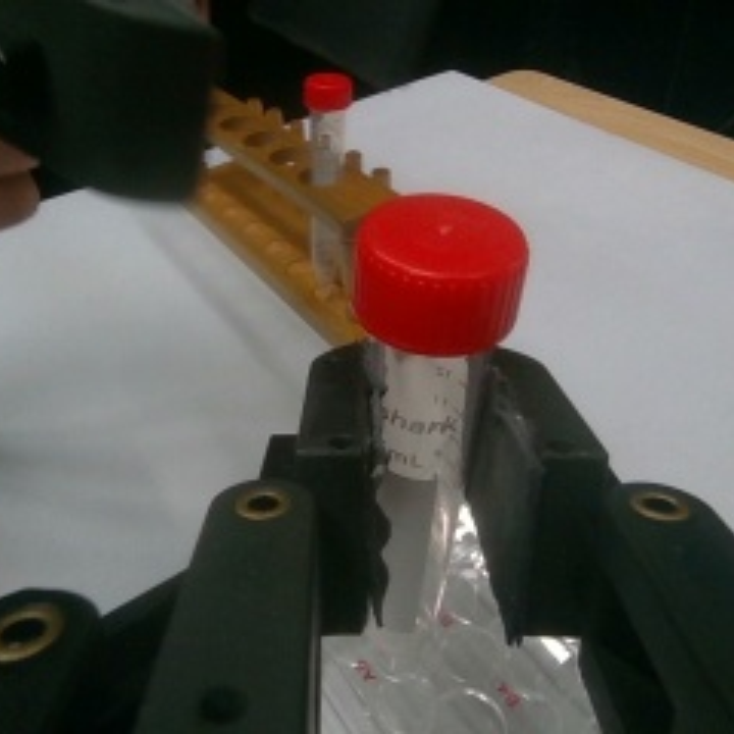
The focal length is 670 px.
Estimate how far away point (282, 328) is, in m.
0.376
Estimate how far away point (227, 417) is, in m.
0.328
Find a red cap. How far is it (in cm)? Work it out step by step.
Position in the image: (441, 258)
Edges: (357, 270), (522, 278)
Apparent size = √((522 - 357)² + (278 - 270)²) = 165 px
True size ≈ 1.8 cm
Distance = focal length · true size / apparent size = 670 · 1.8 / 165 = 7.3 cm
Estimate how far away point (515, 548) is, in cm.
7.9
